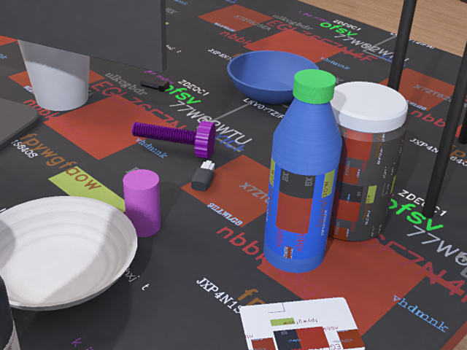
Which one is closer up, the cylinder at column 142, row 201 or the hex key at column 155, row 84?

the cylinder

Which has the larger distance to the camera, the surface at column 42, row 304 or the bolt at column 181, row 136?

the bolt at column 181, row 136

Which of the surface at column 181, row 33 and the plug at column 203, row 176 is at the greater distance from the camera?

the surface at column 181, row 33

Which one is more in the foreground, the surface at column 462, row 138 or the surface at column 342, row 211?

the surface at column 342, row 211

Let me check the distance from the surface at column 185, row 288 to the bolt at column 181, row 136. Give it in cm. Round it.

~20 centimetres

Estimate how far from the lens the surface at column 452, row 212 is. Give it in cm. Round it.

~61 centimetres

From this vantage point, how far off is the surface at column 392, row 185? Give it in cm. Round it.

~55 centimetres

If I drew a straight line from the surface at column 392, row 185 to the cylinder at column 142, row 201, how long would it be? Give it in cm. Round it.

~22 centimetres

